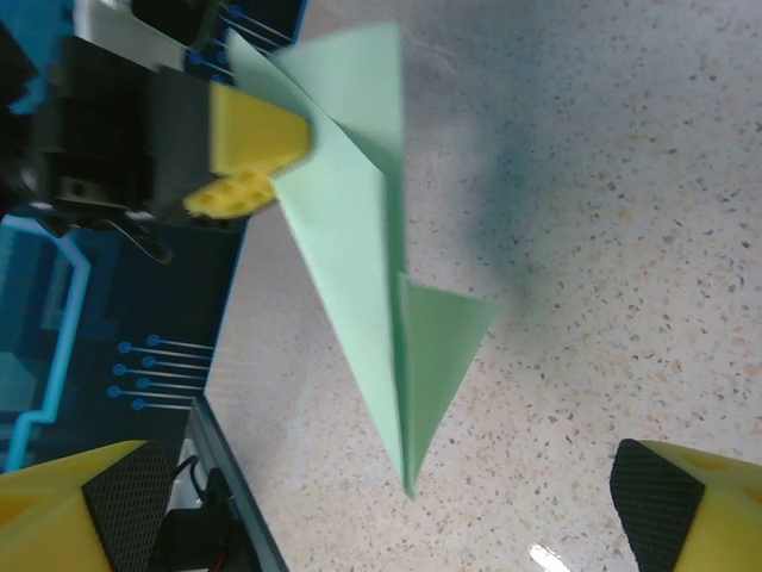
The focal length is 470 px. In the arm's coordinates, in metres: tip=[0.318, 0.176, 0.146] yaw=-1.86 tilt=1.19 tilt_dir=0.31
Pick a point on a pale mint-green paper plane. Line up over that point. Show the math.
Pale mint-green paper plane: at (408, 336)
Going straight down, the gripper lands at: (704, 473)
Offset right in the image: about -0.056 m
Offset up in the image: about 0.051 m
Image right, in the arm's axes = (cos(yaw), sin(yaw)) = (cos(-1.86), sin(-1.86)) = (-0.285, -0.958)
Image up, in the arm's axes = (-sin(yaw), cos(yaw)) = (0.958, -0.285)
Move = offset right * image right + offset up * image up = -0.056 * (-0.285, -0.958) + 0.051 * (0.958, -0.285) = (0.065, 0.039) m
Target = tip + move = (0.318, 0.176) + (0.065, 0.039) = (0.383, 0.215) m
Length of the move = sqrt(0.065^2 + 0.039^2) = 0.076 m
Already lined up (within 0.02 m)? 0.076 >= 0.02, so no
